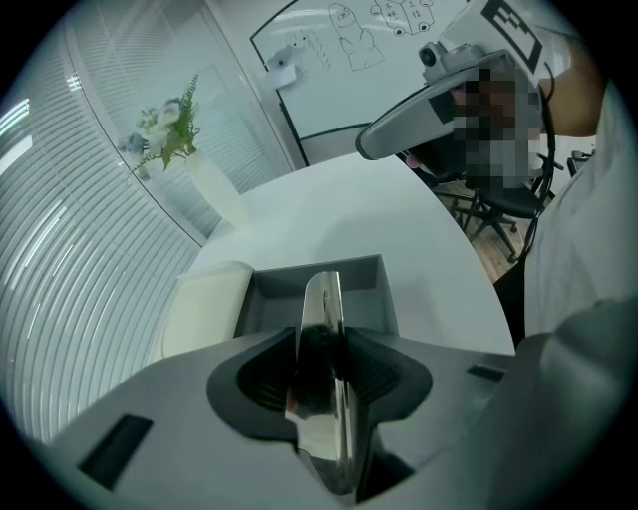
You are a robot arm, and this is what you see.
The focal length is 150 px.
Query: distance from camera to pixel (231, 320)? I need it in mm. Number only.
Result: 109
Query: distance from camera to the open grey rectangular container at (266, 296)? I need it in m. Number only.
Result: 0.174
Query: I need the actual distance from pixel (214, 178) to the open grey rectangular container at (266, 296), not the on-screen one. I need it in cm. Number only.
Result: 28.7
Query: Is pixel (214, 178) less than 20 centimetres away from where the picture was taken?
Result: No
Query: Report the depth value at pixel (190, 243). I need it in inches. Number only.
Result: 15.1
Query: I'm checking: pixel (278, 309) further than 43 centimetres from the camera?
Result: No
